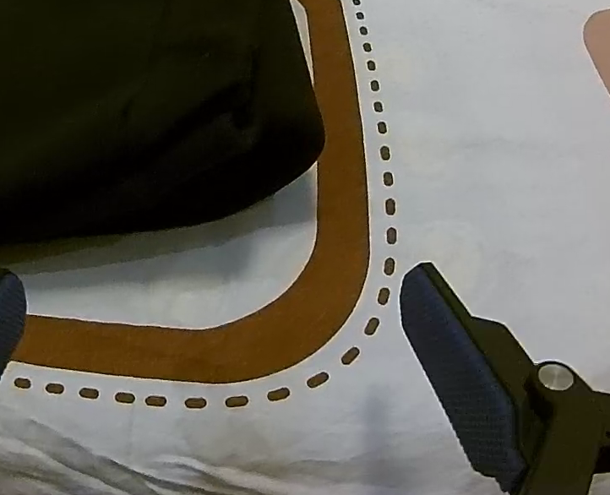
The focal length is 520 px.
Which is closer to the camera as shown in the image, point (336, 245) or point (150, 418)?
point (150, 418)

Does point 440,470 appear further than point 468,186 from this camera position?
No

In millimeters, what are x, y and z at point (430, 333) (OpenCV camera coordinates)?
(28, 19, 111)

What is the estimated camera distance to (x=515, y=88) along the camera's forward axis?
8.39 inches

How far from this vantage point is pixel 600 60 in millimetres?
219

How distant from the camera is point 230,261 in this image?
179mm

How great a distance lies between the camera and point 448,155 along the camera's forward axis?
198mm

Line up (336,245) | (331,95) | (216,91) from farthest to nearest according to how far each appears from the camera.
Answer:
(331,95), (336,245), (216,91)

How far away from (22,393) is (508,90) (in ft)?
0.745

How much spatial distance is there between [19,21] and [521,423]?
0.725 ft

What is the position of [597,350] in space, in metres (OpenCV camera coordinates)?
(0.102, 0.041, 0.159)

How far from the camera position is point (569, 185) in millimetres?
189

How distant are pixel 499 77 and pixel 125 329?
0.614 ft

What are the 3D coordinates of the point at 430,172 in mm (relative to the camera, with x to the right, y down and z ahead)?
(49, -27, 195)

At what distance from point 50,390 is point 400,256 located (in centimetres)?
12.7

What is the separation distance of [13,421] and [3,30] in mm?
157

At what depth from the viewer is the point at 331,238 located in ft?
0.601

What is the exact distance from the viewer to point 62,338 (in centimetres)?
16.3

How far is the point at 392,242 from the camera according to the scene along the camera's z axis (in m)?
0.182

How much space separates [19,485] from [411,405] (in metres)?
0.130

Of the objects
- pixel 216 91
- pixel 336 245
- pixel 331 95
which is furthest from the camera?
pixel 331 95

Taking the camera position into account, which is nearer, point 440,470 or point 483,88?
point 440,470

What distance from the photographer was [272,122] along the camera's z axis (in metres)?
0.154
